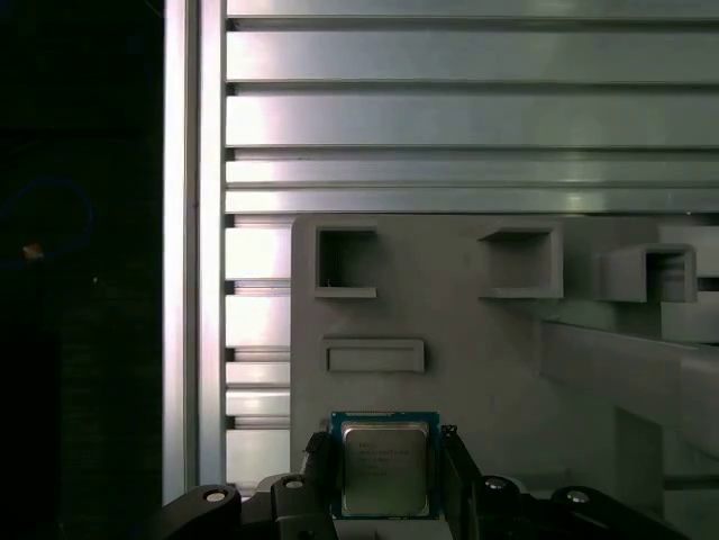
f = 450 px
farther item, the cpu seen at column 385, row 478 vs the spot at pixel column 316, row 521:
the cpu seen at column 385, row 478
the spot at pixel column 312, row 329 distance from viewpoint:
257 millimeters
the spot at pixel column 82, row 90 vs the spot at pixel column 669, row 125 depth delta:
859 millimeters
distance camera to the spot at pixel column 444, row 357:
257 millimeters
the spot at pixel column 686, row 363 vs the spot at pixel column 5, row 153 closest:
the spot at pixel column 686, row 363
